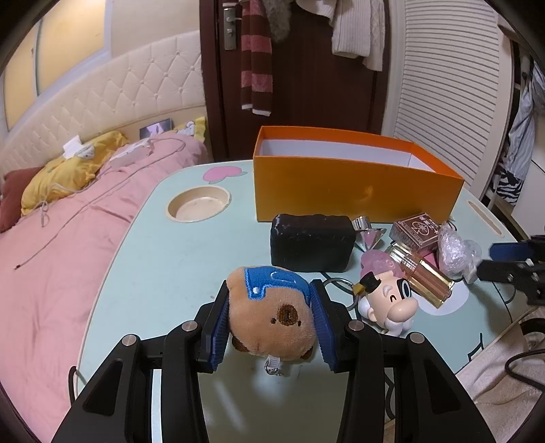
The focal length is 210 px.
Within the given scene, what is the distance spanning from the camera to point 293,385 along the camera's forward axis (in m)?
0.093

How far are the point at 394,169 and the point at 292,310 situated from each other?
0.490ft

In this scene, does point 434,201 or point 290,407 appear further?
point 434,201

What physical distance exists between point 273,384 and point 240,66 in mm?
890

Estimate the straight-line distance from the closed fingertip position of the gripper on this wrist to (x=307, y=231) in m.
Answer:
0.042

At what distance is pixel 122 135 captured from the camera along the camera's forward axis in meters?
0.676

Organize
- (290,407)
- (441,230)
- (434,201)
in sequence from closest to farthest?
(290,407) → (441,230) → (434,201)

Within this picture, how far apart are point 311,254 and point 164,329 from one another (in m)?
0.115

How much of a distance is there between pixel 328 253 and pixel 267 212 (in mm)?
72

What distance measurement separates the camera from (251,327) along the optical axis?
8.4 centimetres

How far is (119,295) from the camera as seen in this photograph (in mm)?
134

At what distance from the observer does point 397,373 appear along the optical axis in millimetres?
58

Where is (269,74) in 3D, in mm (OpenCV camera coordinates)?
(-9, -546, 580)

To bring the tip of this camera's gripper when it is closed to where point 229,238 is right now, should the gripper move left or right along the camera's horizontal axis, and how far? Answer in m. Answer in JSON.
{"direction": "left", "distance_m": 0.039}

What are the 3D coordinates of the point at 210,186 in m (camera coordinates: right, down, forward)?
(-0.082, -0.060, 0.263)

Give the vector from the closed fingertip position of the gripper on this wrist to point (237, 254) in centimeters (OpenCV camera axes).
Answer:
(-2.8, -1.6, 4.2)

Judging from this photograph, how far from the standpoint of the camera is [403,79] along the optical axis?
0.605m

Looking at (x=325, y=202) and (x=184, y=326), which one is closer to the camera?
(x=184, y=326)

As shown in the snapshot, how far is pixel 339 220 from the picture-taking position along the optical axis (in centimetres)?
13.9

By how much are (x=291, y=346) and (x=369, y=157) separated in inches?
11.23

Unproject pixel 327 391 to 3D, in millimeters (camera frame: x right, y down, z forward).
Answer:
(30, 88, 88)

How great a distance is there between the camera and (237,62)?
598 mm

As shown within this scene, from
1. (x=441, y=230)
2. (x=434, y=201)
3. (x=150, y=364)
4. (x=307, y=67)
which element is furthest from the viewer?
(x=307, y=67)

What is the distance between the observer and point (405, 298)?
9.8 cm

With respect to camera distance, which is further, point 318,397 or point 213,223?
point 213,223

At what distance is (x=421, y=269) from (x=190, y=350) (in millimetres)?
163

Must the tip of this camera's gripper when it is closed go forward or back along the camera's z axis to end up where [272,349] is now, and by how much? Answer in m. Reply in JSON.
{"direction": "back", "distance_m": 0.047}
